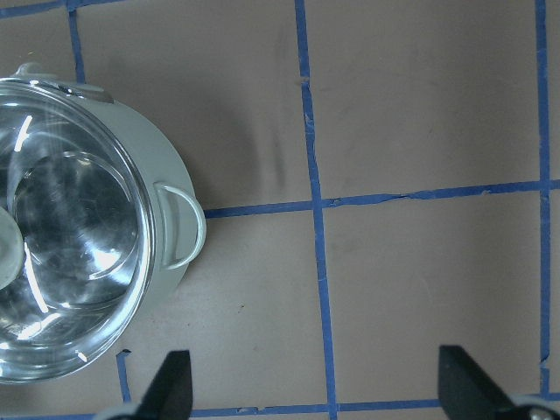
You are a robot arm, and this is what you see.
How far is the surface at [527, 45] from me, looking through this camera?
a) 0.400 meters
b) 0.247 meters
a)
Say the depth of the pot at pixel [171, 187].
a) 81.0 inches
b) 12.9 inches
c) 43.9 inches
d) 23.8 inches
b)
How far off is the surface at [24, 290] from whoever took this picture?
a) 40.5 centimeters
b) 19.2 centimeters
a)
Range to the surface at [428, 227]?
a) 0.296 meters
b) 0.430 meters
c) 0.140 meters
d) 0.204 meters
b)
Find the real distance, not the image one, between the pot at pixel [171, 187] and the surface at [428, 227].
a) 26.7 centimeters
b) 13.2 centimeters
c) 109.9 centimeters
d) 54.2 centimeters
a)
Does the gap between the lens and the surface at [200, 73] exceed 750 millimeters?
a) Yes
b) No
b)
